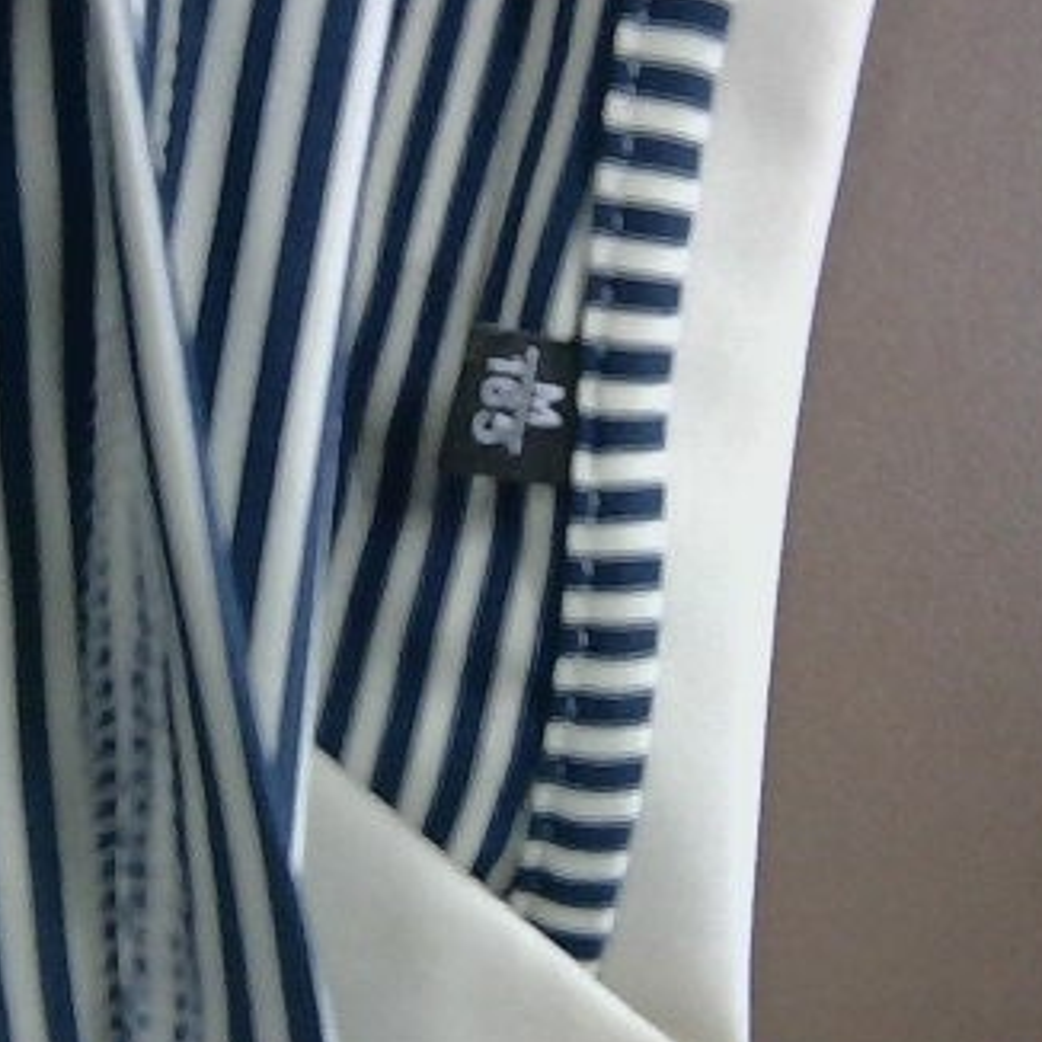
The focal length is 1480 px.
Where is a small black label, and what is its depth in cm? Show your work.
Pixel: (509, 426)
Edges: (502, 476), (526, 334)
Apparent span = √((526 - 502)² + (476 - 334)²) = 144 px
Actual span ≈ 1.4 cm
Distance from the camera = focal length · actual span / apparent span = 1480 · 1.4 / 144 = 14.4 cm
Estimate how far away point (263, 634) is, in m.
0.132
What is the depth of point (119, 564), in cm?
13.0
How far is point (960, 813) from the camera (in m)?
0.179
